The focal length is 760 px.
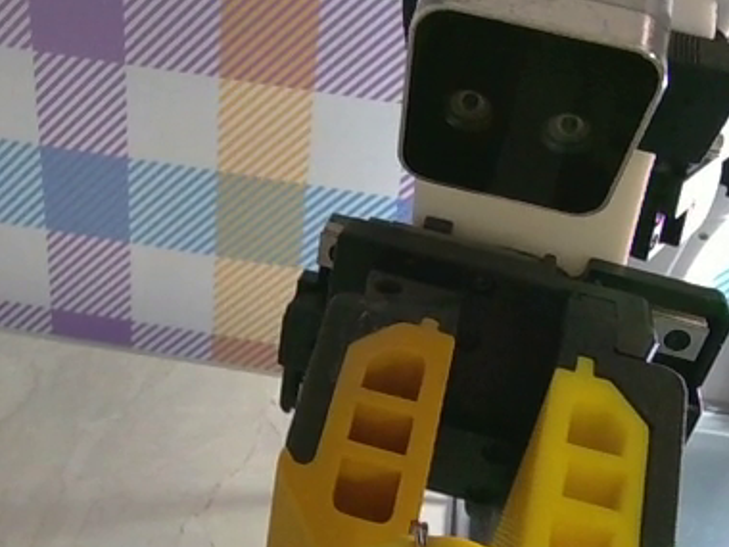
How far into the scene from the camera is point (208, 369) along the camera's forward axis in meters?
0.709

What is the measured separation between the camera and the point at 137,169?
29.28 inches

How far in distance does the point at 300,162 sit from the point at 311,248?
0.086 metres

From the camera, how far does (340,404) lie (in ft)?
0.440

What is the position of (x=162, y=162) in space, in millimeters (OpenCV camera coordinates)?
(-192, -106, 737)

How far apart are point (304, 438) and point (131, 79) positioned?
649 mm

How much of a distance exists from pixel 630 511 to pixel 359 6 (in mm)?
597

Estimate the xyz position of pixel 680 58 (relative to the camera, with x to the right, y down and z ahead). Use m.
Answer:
(0.053, -0.036, 0.123)

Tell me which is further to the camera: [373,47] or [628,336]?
[373,47]

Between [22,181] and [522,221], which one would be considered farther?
[22,181]

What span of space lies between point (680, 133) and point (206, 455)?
52.3cm

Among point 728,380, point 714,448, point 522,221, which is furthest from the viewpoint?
point 728,380

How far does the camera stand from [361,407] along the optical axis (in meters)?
0.135

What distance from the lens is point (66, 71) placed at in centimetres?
71.7

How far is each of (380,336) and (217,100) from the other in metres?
0.602

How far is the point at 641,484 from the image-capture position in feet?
0.421

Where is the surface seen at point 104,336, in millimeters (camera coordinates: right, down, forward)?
(-277, 68, 822)

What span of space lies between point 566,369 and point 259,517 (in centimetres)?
43.8

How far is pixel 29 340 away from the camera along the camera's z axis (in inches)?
28.60

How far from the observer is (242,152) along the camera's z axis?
721 mm

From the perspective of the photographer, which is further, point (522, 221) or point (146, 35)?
point (146, 35)

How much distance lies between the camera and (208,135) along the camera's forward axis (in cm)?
72.0

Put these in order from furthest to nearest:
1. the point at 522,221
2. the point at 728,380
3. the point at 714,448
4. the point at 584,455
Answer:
the point at 728,380 > the point at 714,448 > the point at 522,221 > the point at 584,455
